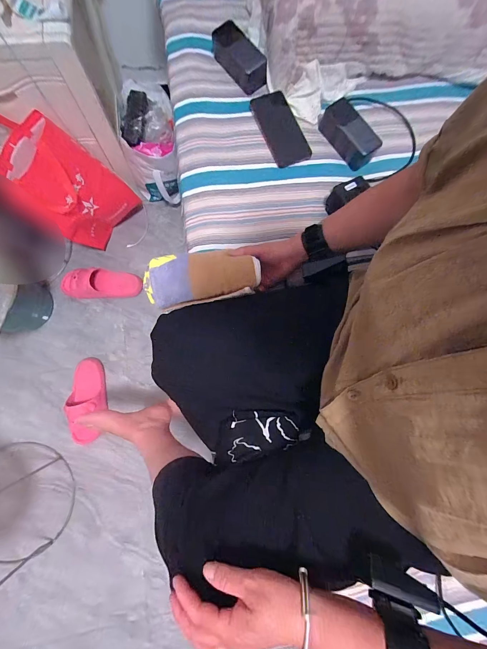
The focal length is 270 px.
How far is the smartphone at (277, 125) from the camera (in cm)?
57.0
